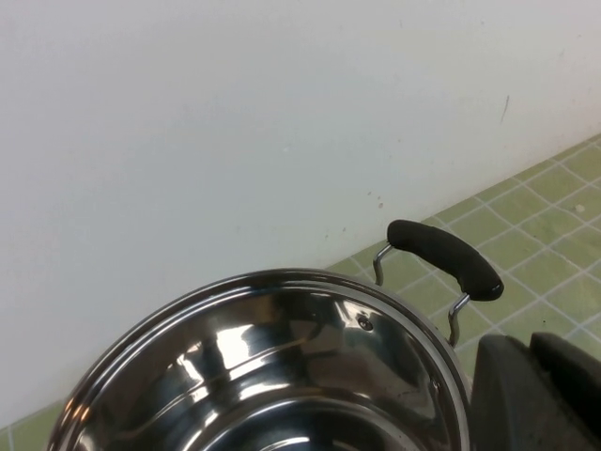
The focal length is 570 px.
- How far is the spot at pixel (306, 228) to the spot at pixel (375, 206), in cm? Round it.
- 7cm.
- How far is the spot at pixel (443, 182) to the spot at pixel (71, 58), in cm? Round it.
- 33cm.
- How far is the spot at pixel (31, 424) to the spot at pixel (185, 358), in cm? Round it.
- 17cm.
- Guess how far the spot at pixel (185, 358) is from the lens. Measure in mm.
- 398mm.
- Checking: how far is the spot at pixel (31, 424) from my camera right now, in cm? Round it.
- 47cm.
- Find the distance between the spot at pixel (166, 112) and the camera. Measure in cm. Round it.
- 36cm.
